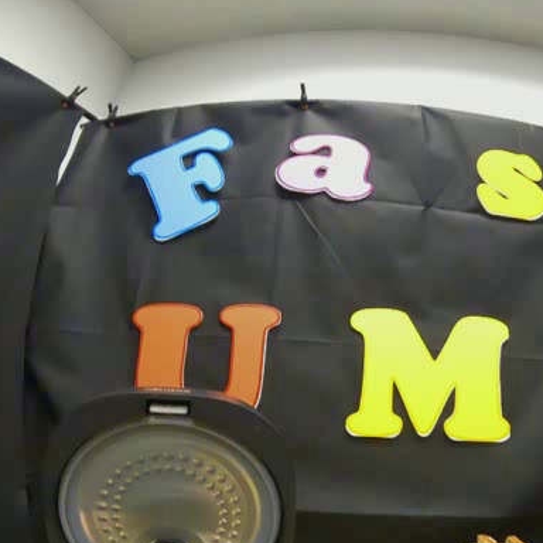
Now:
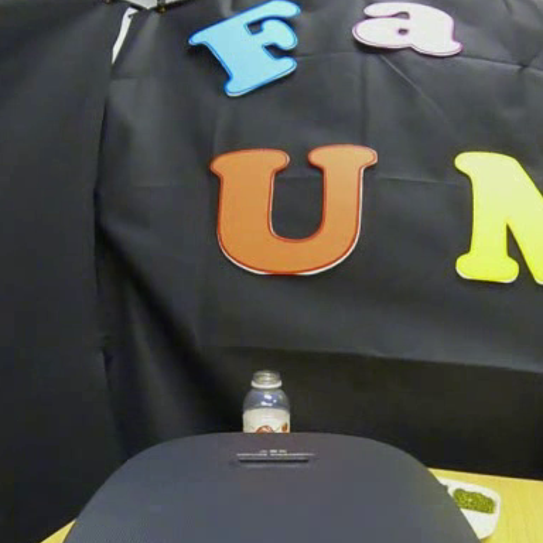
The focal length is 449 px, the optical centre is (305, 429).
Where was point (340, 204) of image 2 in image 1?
[245, 366]
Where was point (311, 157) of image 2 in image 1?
[223, 316]
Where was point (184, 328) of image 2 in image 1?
hidden
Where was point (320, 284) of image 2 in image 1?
hidden
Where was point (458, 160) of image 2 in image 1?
[354, 318]
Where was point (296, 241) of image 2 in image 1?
hidden
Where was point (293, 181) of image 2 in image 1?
[205, 340]
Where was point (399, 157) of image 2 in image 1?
[301, 316]
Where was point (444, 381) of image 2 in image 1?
[334, 526]
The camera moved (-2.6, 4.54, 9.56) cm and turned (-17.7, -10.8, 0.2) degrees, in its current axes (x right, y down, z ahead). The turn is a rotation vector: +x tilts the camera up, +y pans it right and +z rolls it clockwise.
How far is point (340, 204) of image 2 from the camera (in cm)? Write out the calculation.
Same point in image 1: (245, 366)
Lens distortion: too large to triangulate
Estimated depth ≈ 70.2 cm
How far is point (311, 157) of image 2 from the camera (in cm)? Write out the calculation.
Same point in image 1: (223, 316)
Lens distortion: too large to triangulate
Estimated depth ≈ 67.8 cm
